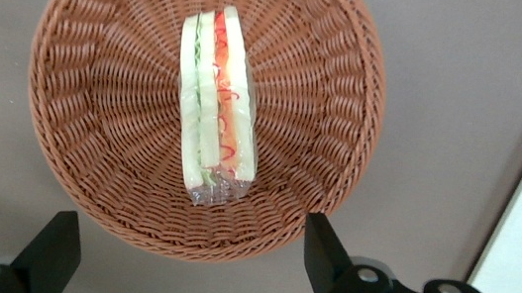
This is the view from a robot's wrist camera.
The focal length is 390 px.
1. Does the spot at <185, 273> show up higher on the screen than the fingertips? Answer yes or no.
No.
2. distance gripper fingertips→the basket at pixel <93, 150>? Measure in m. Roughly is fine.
Distance is 0.22 metres.
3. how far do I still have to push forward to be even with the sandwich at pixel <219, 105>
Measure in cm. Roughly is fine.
It's 11 centimetres.
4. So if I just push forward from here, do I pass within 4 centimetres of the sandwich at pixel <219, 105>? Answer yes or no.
Yes.
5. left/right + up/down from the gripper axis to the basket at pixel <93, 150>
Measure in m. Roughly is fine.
It's 0.11 metres left and 0.03 metres down.
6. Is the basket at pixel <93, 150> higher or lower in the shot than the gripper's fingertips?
In the shot, the basket at pixel <93, 150> appears higher than the gripper's fingertips.
